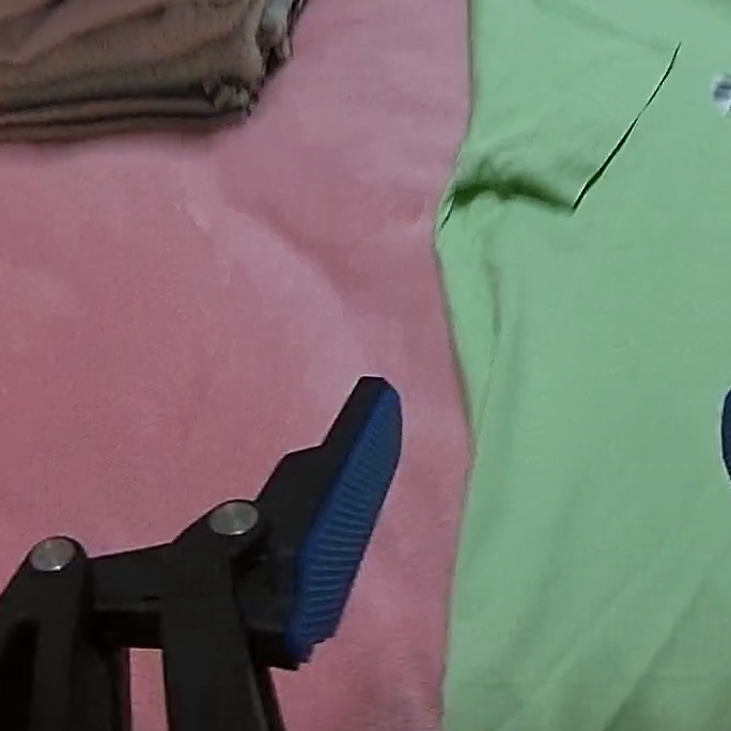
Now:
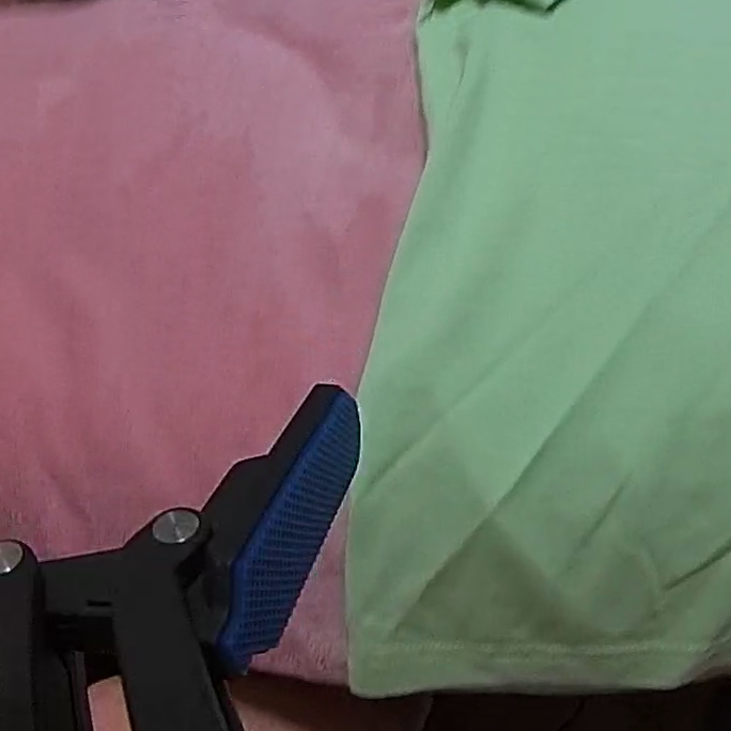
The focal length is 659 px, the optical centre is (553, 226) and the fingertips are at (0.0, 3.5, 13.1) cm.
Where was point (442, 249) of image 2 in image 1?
[504, 541]
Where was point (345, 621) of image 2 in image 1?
out of view
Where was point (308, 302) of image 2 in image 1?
[377, 592]
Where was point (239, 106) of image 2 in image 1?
[258, 340]
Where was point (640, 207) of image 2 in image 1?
[686, 475]
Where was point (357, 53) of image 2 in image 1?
[376, 267]
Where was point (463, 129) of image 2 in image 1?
[508, 394]
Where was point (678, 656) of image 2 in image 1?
out of view
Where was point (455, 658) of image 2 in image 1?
out of view
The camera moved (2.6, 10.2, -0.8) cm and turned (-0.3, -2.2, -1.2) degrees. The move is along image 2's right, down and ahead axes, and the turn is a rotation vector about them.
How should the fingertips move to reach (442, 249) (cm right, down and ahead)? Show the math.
In image 1: (504, 541)
Lens distortion: too large to triangulate
Estimated depth ≈ 22.2 cm
Right of the camera = (x - centre x) × depth / focal length = (442 - 553) × 22.2 / 659 = -3.7 cm
Down from the camera = (y - centre y) × depth / focal length = (249 - 226) × 22.2 / 659 = 0.8 cm
Offset = (right, down, depth) - fingertips = (-3.7, 0.8, 22.2) - (0.0, 3.5, 13.1) = (-3.7, -2.7, 9.1) cm
Between the fingers? no
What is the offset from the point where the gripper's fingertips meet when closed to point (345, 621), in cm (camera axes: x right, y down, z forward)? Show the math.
In image 1: out of view, so can't triangulate
Estimated depth ≈ 16.3 cm
Right of the camera ≈ -6.2 cm
Down from the camera ≈ 11.7 cm
Offset = (right, down, depth) - fingertips = (-6.2, 11.7, 16.3) - (0.0, 3.5, 13.1) = (-6.2, 8.2, 3.2) cm
Between the fingers? no
